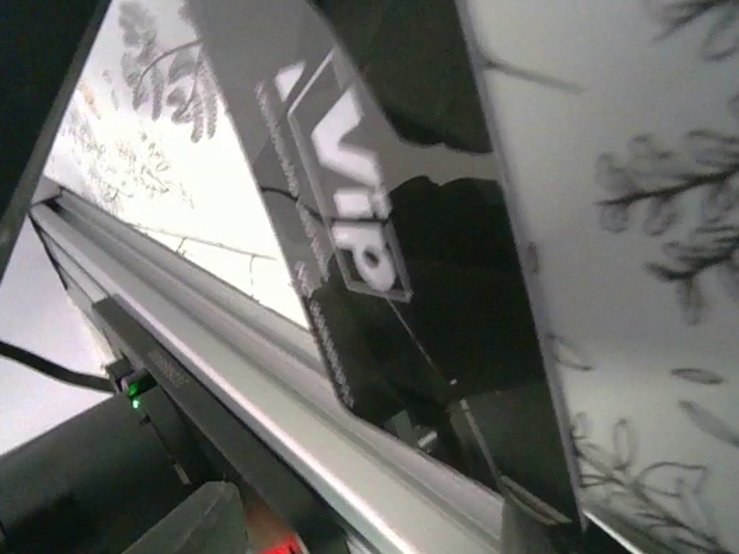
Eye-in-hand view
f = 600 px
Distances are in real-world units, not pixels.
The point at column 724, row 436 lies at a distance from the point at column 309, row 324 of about seven centimetres.
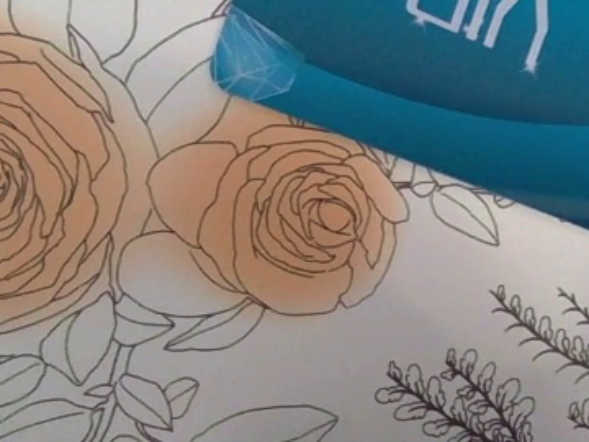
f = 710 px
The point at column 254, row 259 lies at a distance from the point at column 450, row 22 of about four centimetres.
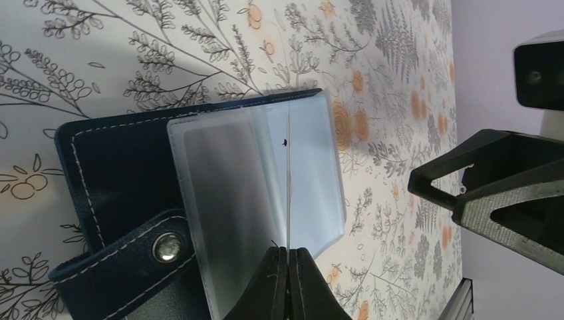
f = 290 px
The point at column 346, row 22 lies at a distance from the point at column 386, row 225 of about twenty centimetres.
